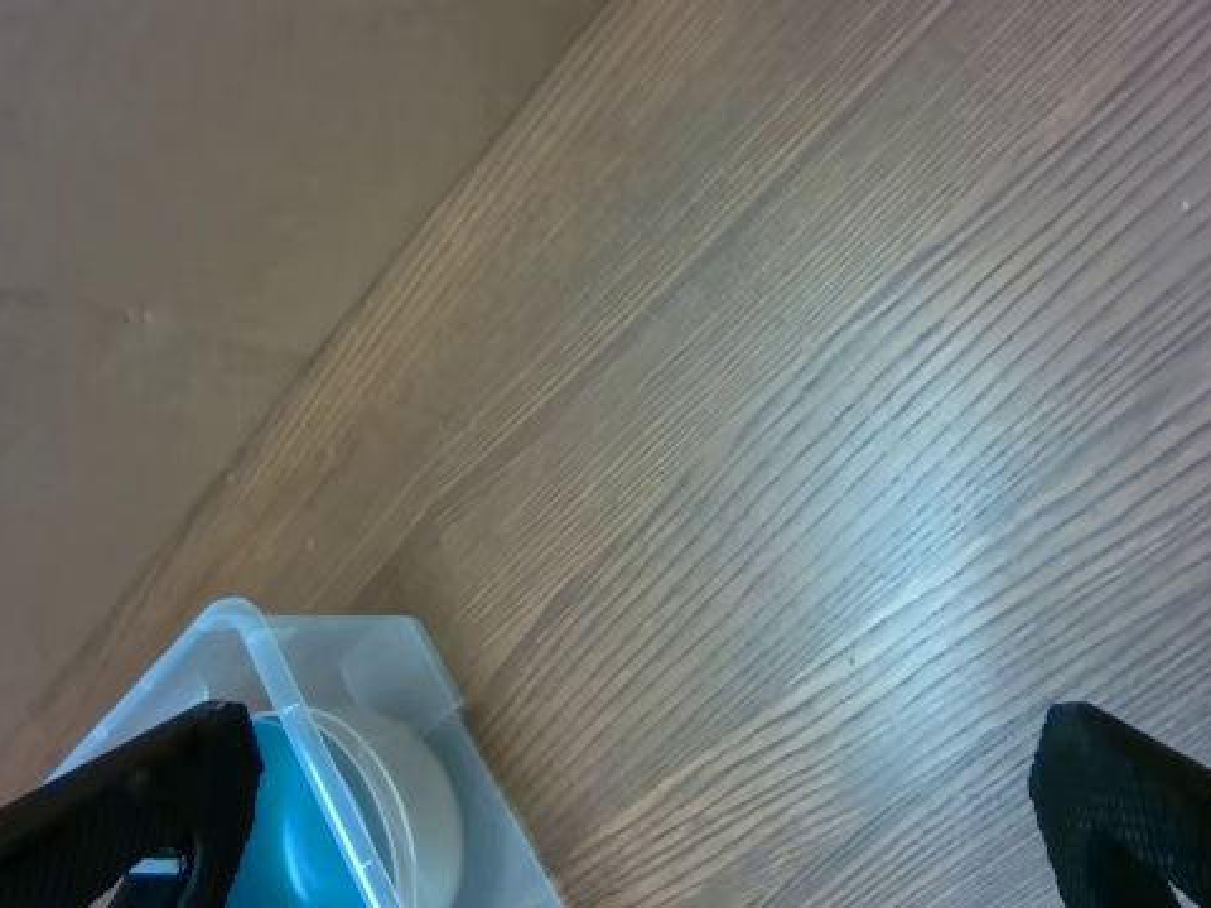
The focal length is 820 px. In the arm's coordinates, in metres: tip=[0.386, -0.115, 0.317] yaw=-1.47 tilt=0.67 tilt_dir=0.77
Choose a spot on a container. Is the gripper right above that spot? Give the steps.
Container: at (341, 679)
Spot straight below the gripper: (937, 575)
Offset right in the image: about -0.325 m
Offset up in the image: about -0.071 m
Image right, in the arm's axes = (cos(yaw), sin(yaw)) = (cos(-1.47), sin(-1.47)) = (0.101, -0.995)
Image up, in the arm's axes = (-sin(yaw), cos(yaw)) = (0.995, 0.101)
Move = offset right * image right + offset up * image up = -0.325 * (0.101, -0.995) + (-0.071) * (0.995, 0.101) = (-0.103, 0.316) m
Target = tip + move = (0.386, -0.115) + (-0.103, 0.316) = (0.283, 0.201) m
Distance to move = sqrt((-0.103)^2 + 0.316^2) = 0.332 m
Lined up (within 0.02 m)? 0.332 >= 0.02, so no
